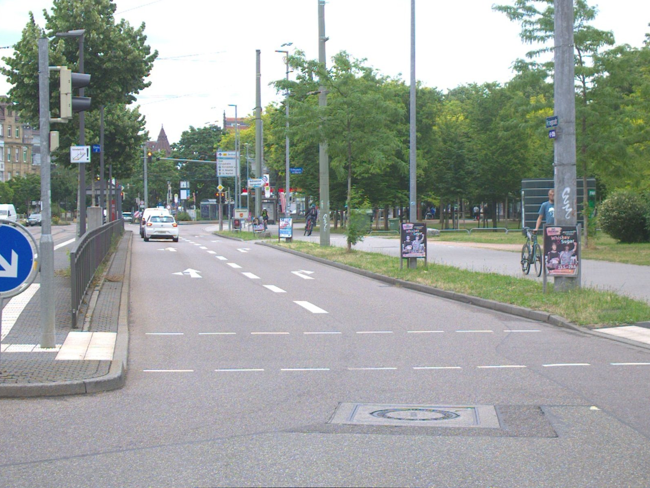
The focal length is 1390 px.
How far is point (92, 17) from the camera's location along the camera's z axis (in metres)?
28.3

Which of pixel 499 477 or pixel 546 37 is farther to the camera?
pixel 546 37

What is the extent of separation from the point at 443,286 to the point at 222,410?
17265 millimetres

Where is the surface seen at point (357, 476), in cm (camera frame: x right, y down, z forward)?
(20, 138, 837)

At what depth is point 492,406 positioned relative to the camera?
11.5 meters

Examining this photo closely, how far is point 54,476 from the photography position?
819 cm

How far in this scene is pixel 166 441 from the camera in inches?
371

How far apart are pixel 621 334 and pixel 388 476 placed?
10.1m

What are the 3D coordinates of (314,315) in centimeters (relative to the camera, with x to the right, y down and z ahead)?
(-16, 105, 2053)

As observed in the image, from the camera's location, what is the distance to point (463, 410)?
11203mm

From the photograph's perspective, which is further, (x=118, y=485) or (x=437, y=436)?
(x=437, y=436)

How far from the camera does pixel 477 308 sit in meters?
22.5

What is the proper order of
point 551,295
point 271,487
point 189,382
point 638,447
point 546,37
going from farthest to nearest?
point 546,37 > point 551,295 > point 189,382 > point 638,447 > point 271,487

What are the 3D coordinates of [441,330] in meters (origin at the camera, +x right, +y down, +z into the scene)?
(1.54, 1.14, 18.46)

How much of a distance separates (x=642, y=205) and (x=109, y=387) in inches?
1640

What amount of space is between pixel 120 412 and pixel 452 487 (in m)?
3.62

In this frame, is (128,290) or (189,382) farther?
(128,290)

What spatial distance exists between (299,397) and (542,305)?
10.6 metres

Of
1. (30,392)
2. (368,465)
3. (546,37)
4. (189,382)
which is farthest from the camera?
(546,37)

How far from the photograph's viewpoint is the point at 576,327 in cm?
1902

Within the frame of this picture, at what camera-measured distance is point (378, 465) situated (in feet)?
28.5

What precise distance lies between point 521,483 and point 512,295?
15.5 m

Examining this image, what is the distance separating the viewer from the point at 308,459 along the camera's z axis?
8853mm
